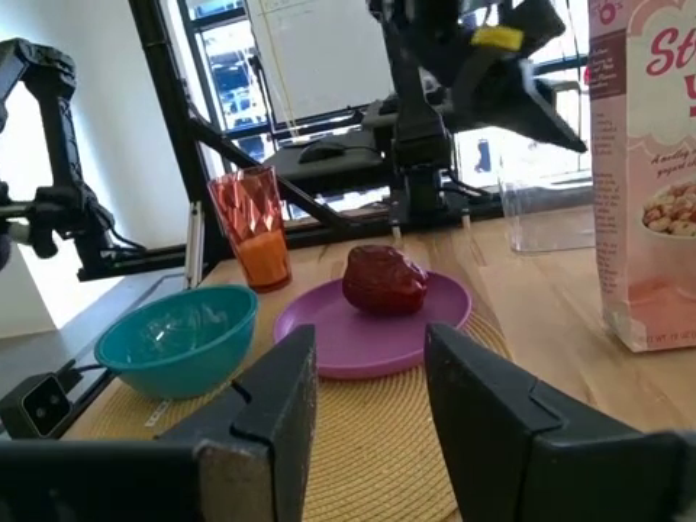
* **gripper opening for the teal bowl:** 12 cm.
* **width of the red fruit seen at (384, 283) in scene:** 8 cm.
* **closest between the teal bowl and the cereal box:** The cereal box.
* **depth of the purple plate:** 45 cm.
